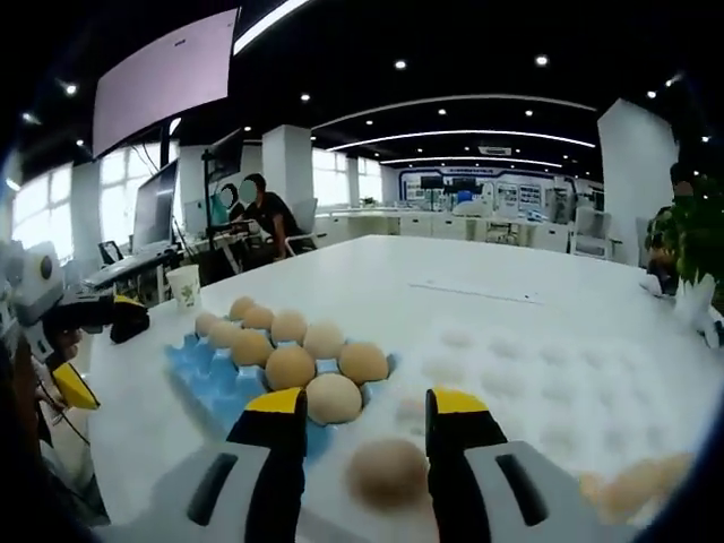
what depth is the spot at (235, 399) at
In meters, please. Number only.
0.15
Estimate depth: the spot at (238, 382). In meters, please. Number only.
0.16
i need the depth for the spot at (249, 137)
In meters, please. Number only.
3.96
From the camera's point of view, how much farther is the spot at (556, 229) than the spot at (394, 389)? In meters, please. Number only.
1.74
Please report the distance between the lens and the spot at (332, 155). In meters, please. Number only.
5.33
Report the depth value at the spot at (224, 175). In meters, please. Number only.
1.42
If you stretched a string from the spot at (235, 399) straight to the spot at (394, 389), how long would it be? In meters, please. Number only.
0.13
